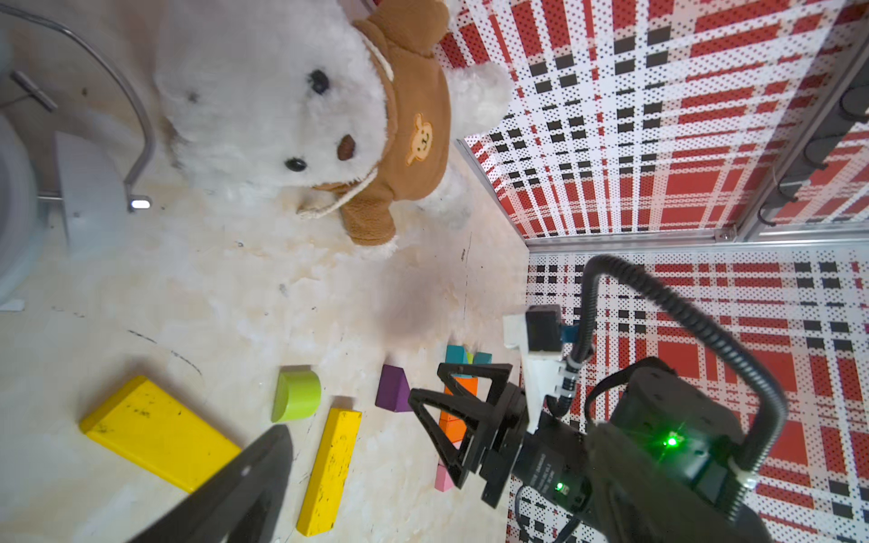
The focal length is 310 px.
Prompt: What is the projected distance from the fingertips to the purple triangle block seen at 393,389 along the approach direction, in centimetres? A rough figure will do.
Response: 17 centimetres

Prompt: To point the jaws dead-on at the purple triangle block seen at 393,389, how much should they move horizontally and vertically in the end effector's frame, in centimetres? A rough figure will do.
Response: 5 centimetres to the left, 17 centimetres down

